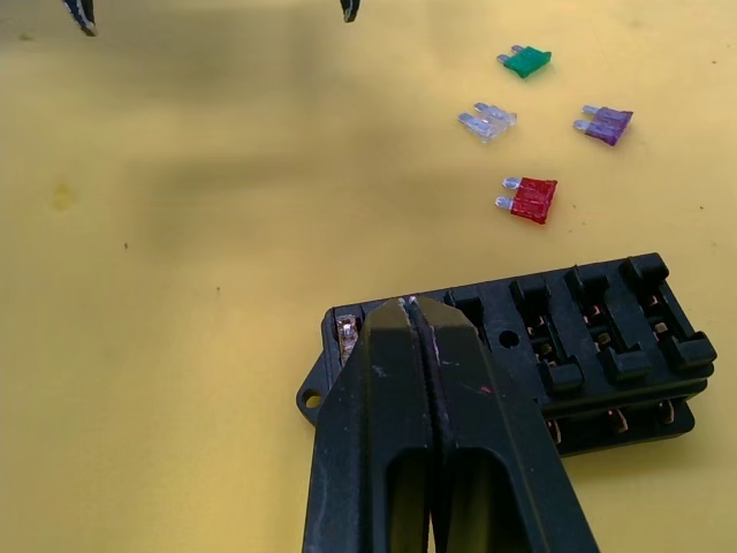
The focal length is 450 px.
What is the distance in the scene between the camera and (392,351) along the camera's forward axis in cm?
7.0

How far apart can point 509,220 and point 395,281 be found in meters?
0.051

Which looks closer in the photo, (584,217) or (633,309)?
(633,309)

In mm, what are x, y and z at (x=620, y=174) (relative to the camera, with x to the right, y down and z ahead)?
(100, -40, 178)

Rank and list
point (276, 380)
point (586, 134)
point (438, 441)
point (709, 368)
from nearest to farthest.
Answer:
point (438, 441) < point (709, 368) < point (276, 380) < point (586, 134)

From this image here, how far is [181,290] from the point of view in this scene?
0.158 meters

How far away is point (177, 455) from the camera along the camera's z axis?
0.130m

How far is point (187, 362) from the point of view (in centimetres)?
14.5

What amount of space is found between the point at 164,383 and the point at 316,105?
135mm

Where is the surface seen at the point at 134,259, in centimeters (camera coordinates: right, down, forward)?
(-8.7, -0.6, 16.6)

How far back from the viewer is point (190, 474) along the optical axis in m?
0.128

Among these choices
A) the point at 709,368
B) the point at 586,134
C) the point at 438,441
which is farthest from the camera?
the point at 586,134

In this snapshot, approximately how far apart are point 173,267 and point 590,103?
0.615 feet

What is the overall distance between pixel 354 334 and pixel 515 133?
12.2 cm

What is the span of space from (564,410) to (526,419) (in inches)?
2.14

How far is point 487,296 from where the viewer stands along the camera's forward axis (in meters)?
0.124

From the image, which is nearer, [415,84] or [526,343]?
[526,343]

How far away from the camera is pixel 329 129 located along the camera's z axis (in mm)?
197

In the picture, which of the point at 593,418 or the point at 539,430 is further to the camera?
the point at 593,418

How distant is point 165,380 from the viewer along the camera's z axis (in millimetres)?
142

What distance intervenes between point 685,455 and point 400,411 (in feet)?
0.364

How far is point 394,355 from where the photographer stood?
0.230 feet

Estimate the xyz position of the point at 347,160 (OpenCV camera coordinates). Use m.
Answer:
(-0.009, -0.048, 0.188)
